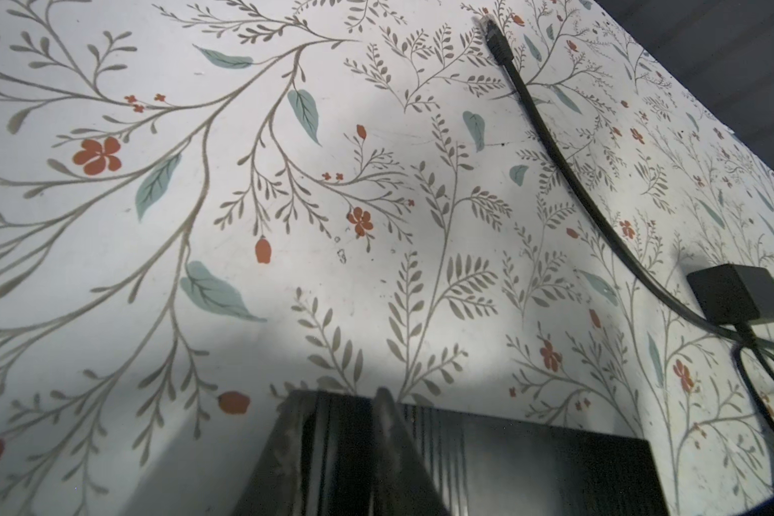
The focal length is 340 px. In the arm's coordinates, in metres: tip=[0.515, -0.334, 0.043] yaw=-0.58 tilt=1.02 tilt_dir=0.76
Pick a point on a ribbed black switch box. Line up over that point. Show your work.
Ribbed black switch box: at (737, 293)
Where the gripper would land: (336, 411)
Error right in the image: about 0.285 m
Error up in the image: about 0.063 m
Image right, in the arm's axes = (cos(yaw), sin(yaw)) = (cos(-0.58), sin(-0.58)) = (0.836, -0.548)
Image up, in the arm's axes = (-sin(yaw), cos(yaw)) = (0.548, 0.836)
Move = error right * image right + error up * image up = 0.285 * (0.836, -0.548) + 0.063 * (0.548, 0.836) = (0.273, -0.104) m
Target = tip + move = (0.515, -0.334) + (0.273, -0.104) = (0.788, -0.438) m
Length of the move = sqrt(0.273^2 + (-0.104)^2) = 0.292 m
Lined up before moving (within 0.02 m)? 0.292 >= 0.02, so no
